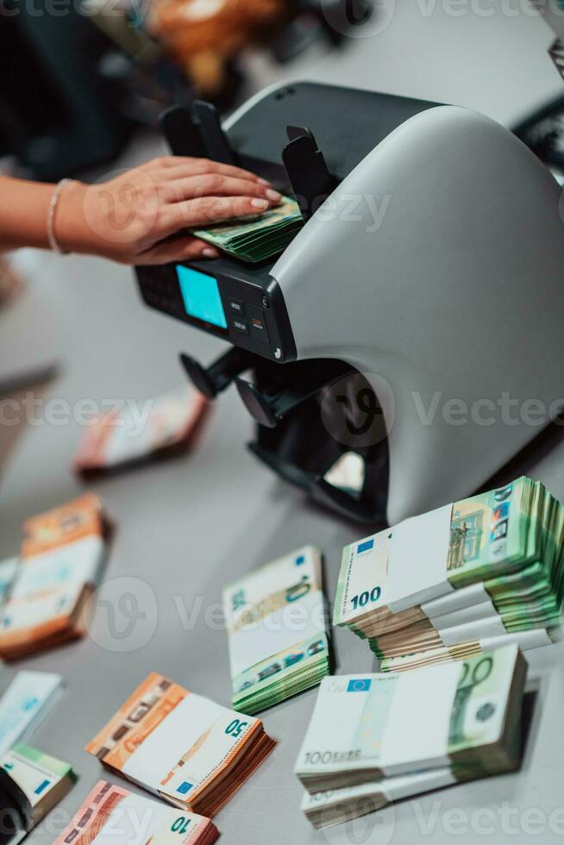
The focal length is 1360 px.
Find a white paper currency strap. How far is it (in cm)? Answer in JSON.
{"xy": [419, 560], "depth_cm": 94.5}
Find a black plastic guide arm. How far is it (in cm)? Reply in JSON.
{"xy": [290, 389], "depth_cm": 107.1}
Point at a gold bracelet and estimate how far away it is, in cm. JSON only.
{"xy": [53, 218], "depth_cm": 112.5}
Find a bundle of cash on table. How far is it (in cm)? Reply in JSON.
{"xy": [410, 733], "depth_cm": 88.3}
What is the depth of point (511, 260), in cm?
101.7
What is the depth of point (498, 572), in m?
0.895
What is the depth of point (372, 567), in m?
0.974
